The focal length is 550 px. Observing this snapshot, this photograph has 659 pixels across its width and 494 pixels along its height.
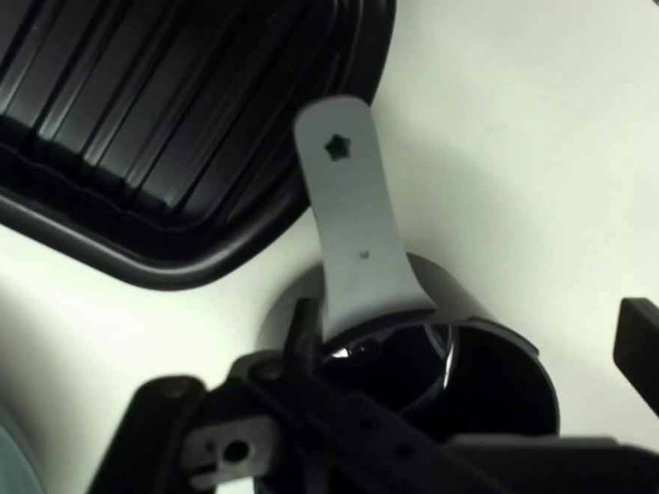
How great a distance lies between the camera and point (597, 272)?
10.63 inches

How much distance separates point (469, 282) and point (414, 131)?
80mm

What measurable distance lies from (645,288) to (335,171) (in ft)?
0.673

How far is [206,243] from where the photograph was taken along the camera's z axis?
21.5 centimetres

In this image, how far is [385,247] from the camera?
0.546 feet

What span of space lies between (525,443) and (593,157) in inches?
7.48

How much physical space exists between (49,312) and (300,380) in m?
0.168

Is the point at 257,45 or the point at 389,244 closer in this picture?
the point at 389,244

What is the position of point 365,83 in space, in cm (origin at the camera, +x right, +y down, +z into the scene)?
(1.3, -5.6, 18.7)

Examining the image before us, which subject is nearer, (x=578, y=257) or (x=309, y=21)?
(x=309, y=21)

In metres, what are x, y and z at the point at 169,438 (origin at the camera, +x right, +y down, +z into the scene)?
(-0.027, 0.033, 0.096)

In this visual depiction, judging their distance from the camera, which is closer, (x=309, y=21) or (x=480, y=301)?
(x=309, y=21)

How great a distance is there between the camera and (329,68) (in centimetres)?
21.3

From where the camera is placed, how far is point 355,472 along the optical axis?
84 mm

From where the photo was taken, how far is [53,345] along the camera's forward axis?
0.245 metres

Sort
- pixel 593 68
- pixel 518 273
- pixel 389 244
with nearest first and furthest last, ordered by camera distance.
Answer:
pixel 389 244 < pixel 593 68 < pixel 518 273

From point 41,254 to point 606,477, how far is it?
21.9 cm

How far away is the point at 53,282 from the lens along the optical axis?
23.4 cm

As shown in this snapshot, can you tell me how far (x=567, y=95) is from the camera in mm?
233

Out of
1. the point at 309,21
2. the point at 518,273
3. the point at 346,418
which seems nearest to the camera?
the point at 346,418

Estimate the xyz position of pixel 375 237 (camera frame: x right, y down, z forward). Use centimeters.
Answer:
(1.4, -0.3, 16.6)

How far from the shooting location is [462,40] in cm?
21.7

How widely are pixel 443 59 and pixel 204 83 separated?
0.095 meters
